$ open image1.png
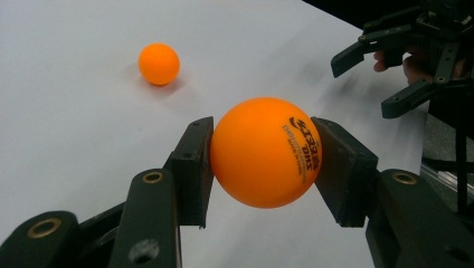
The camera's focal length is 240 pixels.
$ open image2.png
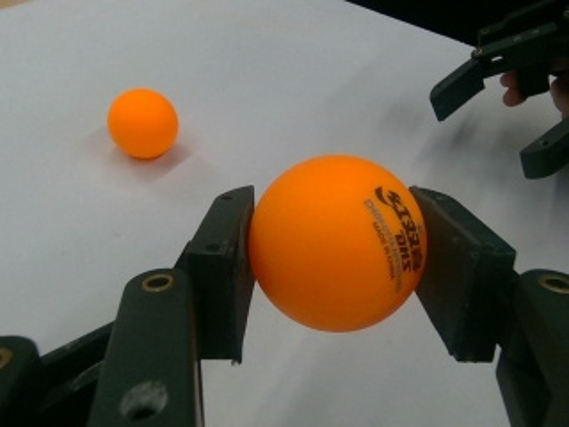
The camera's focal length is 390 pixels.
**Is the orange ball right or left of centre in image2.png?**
left

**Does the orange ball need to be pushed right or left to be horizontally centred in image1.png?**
right

